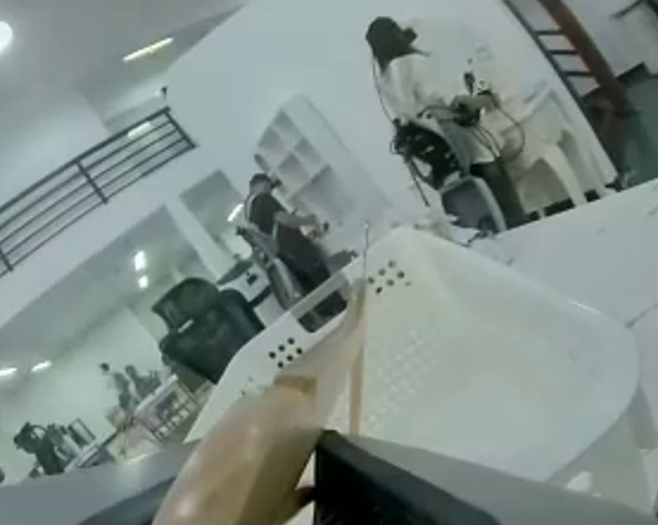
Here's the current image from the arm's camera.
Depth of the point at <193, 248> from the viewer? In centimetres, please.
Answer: Roughly 469.8 cm.
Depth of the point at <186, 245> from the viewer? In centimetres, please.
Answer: Roughly 483.4 cm.
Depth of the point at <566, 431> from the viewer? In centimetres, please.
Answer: Roughly 27.2 cm.
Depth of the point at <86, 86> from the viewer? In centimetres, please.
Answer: Roughly 413.9 cm.
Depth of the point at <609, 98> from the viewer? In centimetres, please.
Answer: Roughly 254.8 cm.
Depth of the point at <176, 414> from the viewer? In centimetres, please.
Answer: Roughly 445.5 cm.
